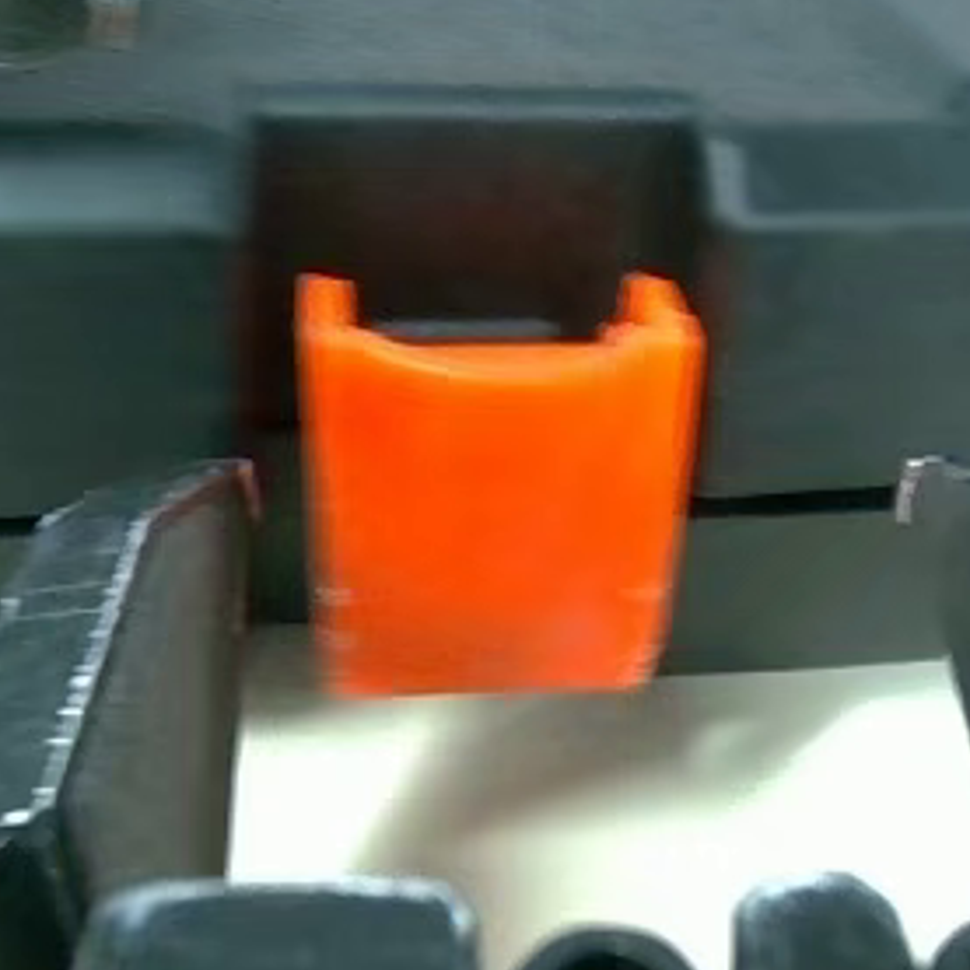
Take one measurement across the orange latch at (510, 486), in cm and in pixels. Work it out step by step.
Physical size: about 3.0 cm
Edges: (309, 486), (688, 486)
Apparent size = 688 - 309 = 379 px
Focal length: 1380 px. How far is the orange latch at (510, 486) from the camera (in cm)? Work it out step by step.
Distance = focal length * physical size / apparent size = 1380 * 3.0 / 379 = 10.9 cm
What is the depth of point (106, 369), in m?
0.107
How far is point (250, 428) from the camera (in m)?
0.113
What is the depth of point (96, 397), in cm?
10.9
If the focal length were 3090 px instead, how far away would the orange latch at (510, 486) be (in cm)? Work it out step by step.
Distance = focal length * physical size / apparent size = 3090 * 3.0 / 379 = 24.5 cm
